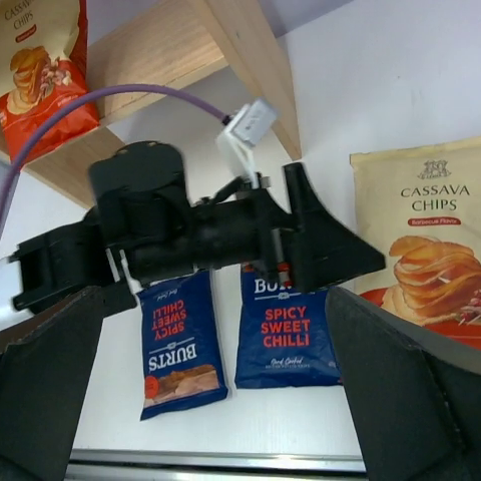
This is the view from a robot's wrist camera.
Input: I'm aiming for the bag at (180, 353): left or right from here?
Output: left
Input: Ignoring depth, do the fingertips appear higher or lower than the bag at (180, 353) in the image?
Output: higher
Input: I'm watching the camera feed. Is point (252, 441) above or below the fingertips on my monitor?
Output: below
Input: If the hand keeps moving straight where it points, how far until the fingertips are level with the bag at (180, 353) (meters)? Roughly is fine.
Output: ~0.15m
